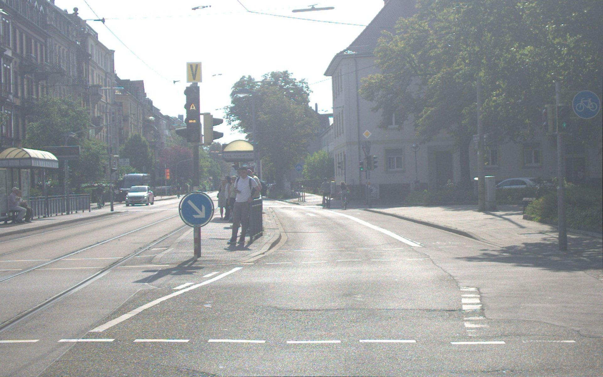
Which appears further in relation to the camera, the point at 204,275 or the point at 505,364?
the point at 204,275

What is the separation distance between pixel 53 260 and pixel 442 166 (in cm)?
5512

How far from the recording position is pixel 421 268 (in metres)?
18.4

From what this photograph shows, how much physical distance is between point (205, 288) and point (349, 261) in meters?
5.40

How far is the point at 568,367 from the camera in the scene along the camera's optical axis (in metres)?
8.58

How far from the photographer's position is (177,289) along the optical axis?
15.1 metres

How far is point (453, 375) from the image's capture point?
27.3ft

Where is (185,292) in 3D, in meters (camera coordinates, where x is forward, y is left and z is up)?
(14.57, 1.55, -1.45)

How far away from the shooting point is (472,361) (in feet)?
29.6

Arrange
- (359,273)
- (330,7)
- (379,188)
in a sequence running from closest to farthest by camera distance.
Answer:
(359,273) → (330,7) → (379,188)

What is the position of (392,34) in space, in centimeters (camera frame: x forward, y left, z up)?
(7070, -611, 978)

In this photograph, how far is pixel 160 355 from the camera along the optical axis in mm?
9310

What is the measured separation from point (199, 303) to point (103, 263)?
24.7 ft

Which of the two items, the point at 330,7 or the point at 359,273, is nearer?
the point at 359,273

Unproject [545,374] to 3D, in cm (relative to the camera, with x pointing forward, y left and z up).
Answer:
(835, -191, -146)

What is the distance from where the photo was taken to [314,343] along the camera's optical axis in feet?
32.4

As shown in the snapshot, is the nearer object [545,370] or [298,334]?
[545,370]

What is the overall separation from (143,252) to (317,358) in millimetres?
14759

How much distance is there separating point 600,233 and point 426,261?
778cm

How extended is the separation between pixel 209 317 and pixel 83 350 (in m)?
2.50

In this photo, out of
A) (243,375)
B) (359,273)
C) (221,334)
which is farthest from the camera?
(359,273)

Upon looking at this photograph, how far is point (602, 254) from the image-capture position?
2084 centimetres

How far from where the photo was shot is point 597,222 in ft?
87.9
